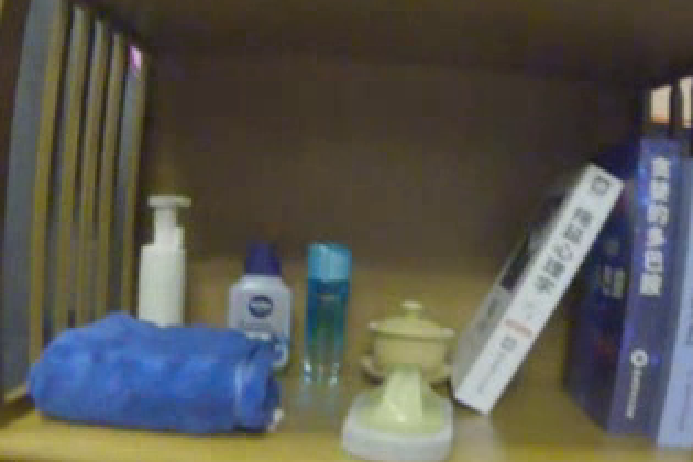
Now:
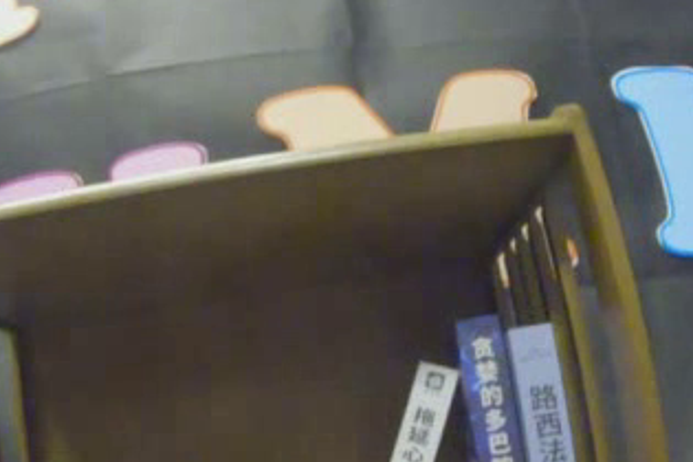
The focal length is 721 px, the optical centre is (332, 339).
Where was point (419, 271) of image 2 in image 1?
[585, 82]
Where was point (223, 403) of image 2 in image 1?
[354, 169]
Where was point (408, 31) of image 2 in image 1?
out of view
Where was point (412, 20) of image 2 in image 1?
out of view
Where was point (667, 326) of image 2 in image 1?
out of view
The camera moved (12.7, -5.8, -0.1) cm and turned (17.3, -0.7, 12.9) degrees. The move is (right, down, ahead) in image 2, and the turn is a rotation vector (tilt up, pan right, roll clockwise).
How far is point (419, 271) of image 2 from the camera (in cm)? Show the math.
In image 1: (585, 82)
Lens distortion: too large to triangulate
Estimated depth ≈ 77.8 cm
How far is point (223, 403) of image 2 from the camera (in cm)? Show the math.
In image 1: (354, 169)
Lens distortion: too large to triangulate
Estimated depth ≈ 75.9 cm
